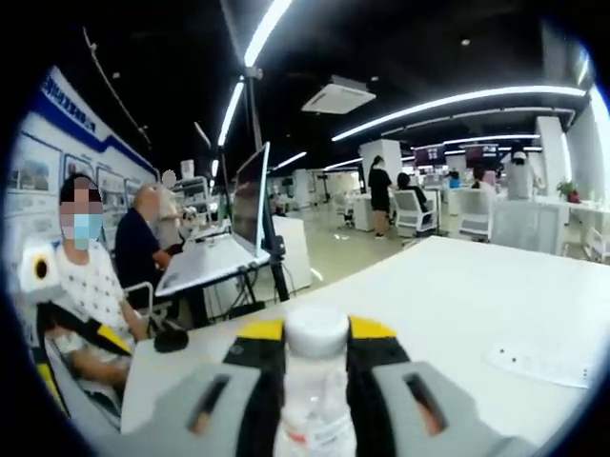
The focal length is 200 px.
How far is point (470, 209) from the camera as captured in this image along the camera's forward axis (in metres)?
1.752

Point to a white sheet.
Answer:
(538, 361)

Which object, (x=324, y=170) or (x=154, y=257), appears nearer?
(x=154, y=257)

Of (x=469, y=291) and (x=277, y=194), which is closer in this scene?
(x=469, y=291)

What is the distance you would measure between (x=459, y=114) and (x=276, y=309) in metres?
5.481

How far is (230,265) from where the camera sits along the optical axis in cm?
38.9

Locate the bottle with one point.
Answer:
(316, 391)

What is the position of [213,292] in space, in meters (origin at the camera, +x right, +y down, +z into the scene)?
(-0.874, 0.540, 1.532)

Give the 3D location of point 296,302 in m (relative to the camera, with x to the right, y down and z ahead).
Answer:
(-0.044, 0.185, 0.495)

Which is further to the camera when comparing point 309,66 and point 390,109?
point 390,109

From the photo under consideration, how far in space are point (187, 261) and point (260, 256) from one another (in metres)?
0.254

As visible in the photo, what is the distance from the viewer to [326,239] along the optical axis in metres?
4.155

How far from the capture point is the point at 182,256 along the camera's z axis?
53.2 cm

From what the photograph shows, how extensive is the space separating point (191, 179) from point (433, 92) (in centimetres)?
525.8

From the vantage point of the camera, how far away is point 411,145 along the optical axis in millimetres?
5134

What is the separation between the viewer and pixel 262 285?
231.3cm

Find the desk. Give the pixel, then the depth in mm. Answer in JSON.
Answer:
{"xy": [447, 295], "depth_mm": 383}

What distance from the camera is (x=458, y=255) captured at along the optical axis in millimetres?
575

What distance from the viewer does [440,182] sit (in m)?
2.786

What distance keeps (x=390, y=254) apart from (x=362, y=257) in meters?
0.415
